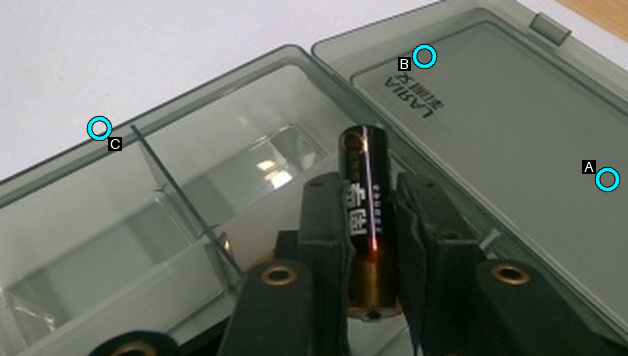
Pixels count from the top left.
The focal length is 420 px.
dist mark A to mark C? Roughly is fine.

22 centimetres

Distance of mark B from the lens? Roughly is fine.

20 centimetres

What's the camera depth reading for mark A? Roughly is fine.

17 centimetres

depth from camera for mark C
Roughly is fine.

19 centimetres

